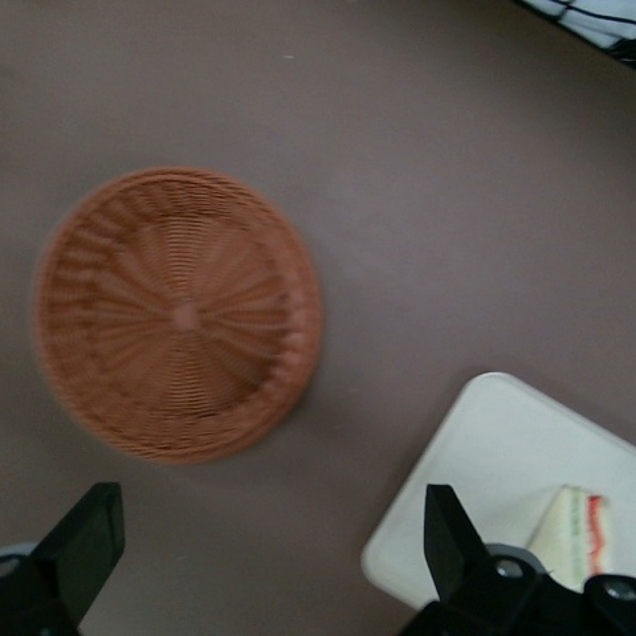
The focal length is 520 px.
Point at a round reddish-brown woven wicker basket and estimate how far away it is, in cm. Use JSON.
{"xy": [178, 304], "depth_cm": 55.1}
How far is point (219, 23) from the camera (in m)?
0.54
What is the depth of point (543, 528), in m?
0.53
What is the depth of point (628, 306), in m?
0.52
